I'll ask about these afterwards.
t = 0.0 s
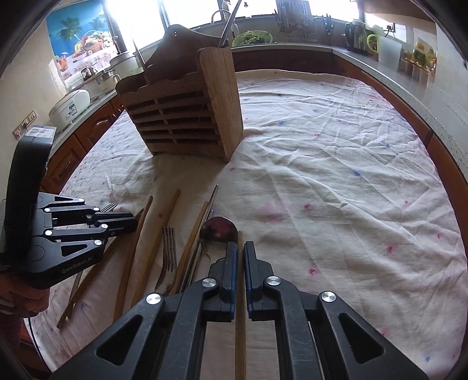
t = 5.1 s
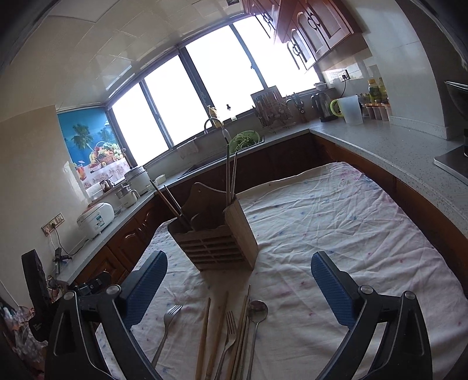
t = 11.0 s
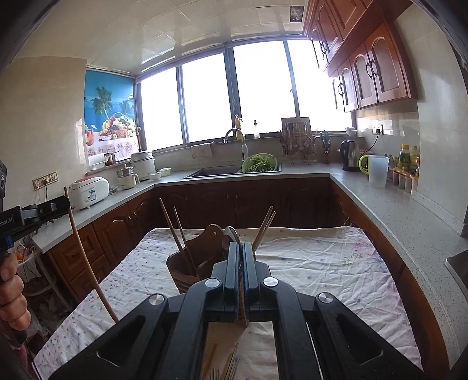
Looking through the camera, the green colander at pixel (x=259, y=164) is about 1.49 m away.
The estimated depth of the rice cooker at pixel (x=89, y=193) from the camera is 1.00 m.
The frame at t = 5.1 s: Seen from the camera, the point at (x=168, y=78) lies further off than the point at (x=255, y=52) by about 0.23 m.
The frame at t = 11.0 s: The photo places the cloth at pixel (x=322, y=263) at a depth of 0.41 m.
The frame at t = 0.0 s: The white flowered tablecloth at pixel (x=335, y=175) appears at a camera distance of 0.18 m.
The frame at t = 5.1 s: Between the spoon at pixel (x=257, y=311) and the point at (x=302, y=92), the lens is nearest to the spoon at pixel (x=257, y=311).
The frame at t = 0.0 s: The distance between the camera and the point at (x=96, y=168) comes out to 0.29 m.
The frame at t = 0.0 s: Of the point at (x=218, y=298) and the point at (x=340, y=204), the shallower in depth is the point at (x=218, y=298).
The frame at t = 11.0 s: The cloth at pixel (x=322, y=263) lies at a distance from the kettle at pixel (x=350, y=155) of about 1.02 m.
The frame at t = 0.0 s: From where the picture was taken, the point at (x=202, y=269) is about 0.15 m away.
